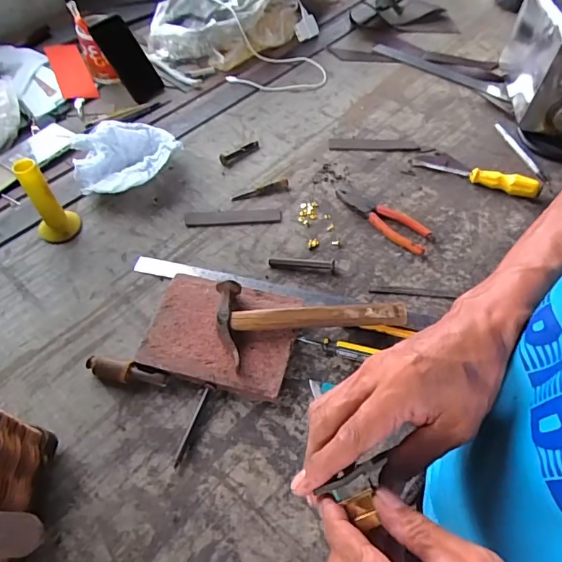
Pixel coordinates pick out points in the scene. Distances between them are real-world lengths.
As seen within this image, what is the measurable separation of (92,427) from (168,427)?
8.9 cm

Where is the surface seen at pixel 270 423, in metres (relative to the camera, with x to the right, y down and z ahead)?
(-0.013, 0.165, 0.528)

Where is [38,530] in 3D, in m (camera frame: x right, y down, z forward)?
(-0.156, 0.161, 0.292)

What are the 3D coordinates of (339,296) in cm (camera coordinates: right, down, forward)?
(8.1, 2.2, 62.9)

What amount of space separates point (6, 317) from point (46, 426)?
0.186m

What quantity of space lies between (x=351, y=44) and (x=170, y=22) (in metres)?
0.408

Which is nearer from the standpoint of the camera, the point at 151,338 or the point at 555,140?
the point at 151,338

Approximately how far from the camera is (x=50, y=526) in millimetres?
466

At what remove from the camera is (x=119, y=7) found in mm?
1206

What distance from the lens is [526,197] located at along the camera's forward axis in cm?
73.0

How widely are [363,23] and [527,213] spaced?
2.190ft

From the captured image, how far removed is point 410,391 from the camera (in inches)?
9.76

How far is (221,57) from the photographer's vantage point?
3.201ft

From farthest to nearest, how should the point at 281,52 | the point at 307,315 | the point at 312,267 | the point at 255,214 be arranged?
the point at 281,52
the point at 255,214
the point at 312,267
the point at 307,315

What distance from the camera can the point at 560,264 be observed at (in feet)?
0.987

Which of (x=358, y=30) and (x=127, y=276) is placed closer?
(x=127, y=276)

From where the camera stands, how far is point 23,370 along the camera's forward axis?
0.574 m

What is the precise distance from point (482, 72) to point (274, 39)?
0.450 meters

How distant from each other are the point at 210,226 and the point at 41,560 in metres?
0.462

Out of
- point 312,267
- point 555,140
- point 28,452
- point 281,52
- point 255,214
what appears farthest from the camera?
point 281,52

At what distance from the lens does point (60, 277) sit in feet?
2.175

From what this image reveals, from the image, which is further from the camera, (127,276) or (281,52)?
(281,52)

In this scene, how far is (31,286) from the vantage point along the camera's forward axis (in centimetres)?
65.3
